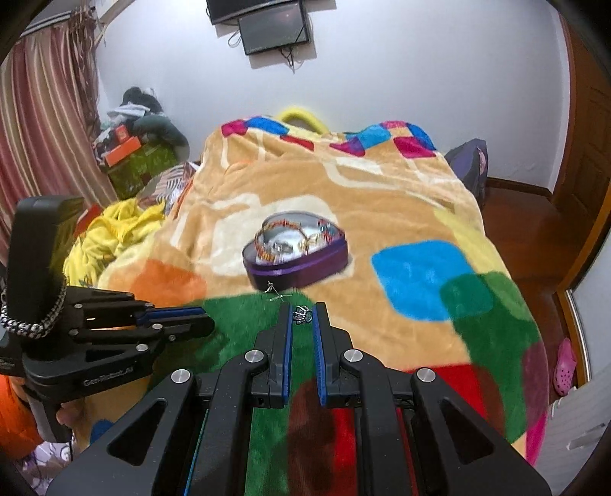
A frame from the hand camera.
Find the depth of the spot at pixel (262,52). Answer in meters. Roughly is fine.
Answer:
Somewhere near 1.05 m.
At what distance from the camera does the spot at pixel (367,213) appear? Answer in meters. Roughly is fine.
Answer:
About 0.29 m from the camera.
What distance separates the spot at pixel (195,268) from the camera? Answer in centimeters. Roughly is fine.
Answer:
Approximately 27 cm.
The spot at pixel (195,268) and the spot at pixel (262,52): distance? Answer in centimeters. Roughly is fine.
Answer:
Roughly 147 cm in a straight line.
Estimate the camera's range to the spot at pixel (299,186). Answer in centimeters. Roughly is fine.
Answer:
Somewhere near 35 cm.
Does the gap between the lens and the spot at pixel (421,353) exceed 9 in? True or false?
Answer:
false
